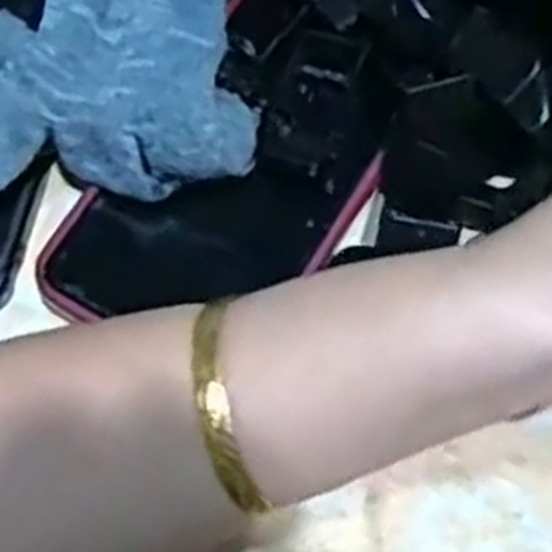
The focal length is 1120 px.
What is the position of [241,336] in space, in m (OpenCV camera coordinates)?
(-0.009, 0.015, 0.277)

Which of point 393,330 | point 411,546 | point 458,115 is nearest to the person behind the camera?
point 393,330

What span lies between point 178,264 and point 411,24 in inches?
4.12

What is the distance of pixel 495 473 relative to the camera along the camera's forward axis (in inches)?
13.10

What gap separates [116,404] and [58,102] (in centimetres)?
10.3

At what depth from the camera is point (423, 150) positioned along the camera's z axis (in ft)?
1.169

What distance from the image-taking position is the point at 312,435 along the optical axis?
10.47 inches

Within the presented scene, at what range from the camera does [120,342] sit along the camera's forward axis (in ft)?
0.931

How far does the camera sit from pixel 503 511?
0.329 meters

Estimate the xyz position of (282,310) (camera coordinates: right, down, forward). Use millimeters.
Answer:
(1, 8, 276)

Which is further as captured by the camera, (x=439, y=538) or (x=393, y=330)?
(x=439, y=538)

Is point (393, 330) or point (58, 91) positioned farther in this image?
point (58, 91)

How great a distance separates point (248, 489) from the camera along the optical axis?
0.279 metres

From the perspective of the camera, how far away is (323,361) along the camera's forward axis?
26.4 cm

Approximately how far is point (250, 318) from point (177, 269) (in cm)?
7.7

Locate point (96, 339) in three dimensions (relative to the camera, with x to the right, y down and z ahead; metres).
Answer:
(-0.046, 0.016, 0.288)

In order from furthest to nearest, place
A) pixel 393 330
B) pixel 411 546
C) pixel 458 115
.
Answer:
pixel 458 115 > pixel 411 546 > pixel 393 330

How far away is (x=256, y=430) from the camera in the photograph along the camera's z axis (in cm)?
26.8

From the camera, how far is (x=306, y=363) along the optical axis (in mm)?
265

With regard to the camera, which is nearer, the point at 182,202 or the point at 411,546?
the point at 411,546

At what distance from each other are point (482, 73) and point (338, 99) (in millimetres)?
45

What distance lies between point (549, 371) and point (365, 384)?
0.135 ft

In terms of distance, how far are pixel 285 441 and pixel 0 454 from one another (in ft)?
0.223
